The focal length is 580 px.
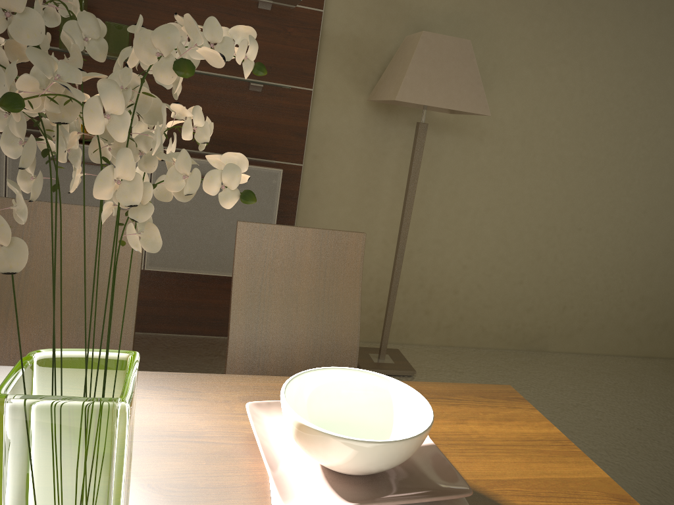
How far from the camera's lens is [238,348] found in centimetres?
150

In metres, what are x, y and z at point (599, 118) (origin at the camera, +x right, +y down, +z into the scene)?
(1.62, -0.83, 3.60)

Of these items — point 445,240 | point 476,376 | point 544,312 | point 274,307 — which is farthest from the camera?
point 544,312

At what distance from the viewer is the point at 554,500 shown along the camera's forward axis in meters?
0.89

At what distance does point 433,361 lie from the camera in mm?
3493

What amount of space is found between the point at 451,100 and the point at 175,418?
2.25 m

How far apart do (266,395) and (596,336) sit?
3501mm

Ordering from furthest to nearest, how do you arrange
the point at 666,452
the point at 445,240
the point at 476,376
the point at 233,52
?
the point at 445,240
the point at 476,376
the point at 666,452
the point at 233,52

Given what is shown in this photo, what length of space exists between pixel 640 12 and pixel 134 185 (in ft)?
12.7

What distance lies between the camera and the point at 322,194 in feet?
11.0

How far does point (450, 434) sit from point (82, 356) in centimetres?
69

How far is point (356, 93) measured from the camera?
3.24 meters

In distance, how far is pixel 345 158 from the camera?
3.32 metres

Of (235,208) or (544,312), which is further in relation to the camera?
(544,312)

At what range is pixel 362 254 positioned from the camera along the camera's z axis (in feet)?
5.29

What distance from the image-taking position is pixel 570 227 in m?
3.75

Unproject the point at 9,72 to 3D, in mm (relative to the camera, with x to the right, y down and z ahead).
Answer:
(-203, -112, 362)

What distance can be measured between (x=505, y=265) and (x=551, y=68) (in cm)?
122

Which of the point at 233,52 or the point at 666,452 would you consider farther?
the point at 666,452

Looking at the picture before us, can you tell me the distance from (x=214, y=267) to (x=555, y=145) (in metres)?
2.19

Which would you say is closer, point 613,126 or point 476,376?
point 476,376

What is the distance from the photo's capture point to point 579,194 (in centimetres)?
370

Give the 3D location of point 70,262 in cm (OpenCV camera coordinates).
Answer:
(-64, 2, 141)
